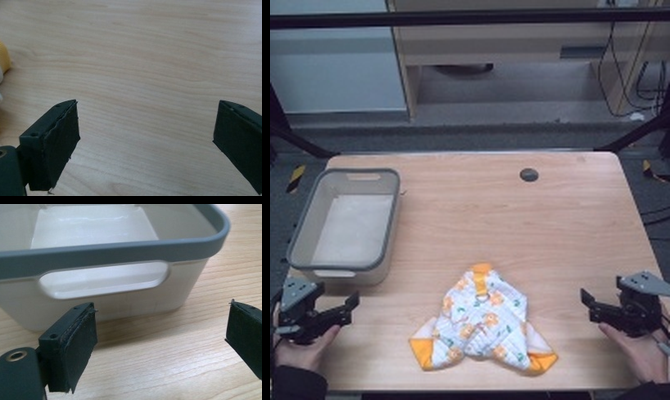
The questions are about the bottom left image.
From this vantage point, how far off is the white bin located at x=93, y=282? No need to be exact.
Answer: Approximately 21 centimeters
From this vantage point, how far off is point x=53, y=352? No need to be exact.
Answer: Approximately 6 centimeters
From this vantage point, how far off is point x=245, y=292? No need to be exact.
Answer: Approximately 21 centimeters
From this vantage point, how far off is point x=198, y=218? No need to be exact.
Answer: Approximately 16 centimeters
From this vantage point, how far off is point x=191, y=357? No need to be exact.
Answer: Approximately 15 centimeters
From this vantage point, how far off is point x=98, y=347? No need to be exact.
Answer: Approximately 16 centimeters
